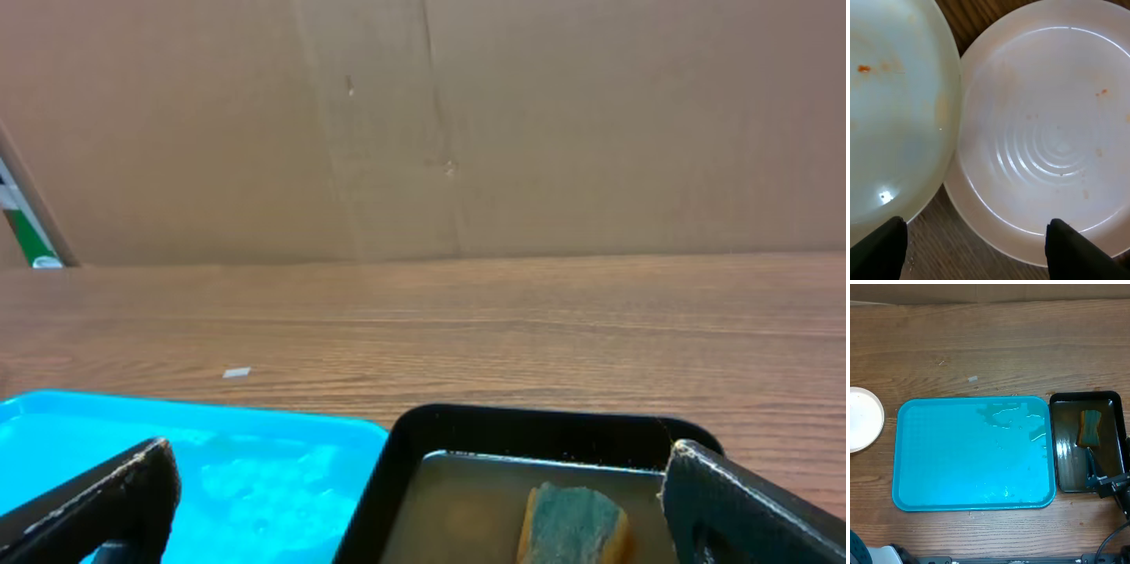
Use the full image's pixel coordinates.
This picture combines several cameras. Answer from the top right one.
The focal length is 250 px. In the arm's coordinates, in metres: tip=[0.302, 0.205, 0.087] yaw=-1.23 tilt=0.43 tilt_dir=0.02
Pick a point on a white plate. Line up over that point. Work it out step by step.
White plate: pixel (1069, 133)
Spot straight below the gripper: (957, 181)
Gap right in the picture ≈ 0.088 m
Gap up in the picture ≈ 0.036 m
Picture right, in the arm's axes = (cos(yaw), sin(yaw)) = (cos(-1.23), sin(-1.23)) = (0.334, -0.942)
Picture up, in the arm's axes = (-sin(yaw), cos(yaw)) = (0.942, 0.334)
Move = gap right × picture right + gap up × picture up = 0.088 × (0.334, -0.942) + 0.036 × (0.942, 0.334) = (0.063, -0.071) m
Target = tip + move = (0.302, 0.205) + (0.063, -0.071) = (0.365, 0.134) m
Distance to move = √(0.063² + (-0.071)²) = 0.095 m
Lined up before the move (within 0.02 m)? 0.095 ≥ 0.02, so no
